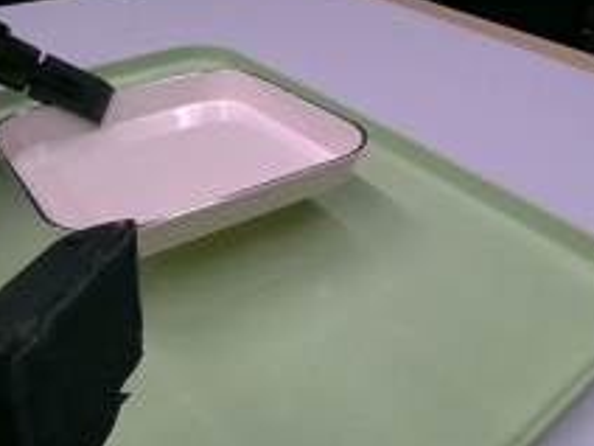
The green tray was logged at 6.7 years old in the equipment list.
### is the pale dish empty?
Yes, there's nothing in it.

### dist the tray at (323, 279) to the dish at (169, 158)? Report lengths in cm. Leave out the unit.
11.4

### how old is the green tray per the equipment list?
6.7 years

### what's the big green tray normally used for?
carrying or serving food and dishes

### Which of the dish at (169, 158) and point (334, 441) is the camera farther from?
dish at (169, 158)

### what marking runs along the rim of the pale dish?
a thin dark line

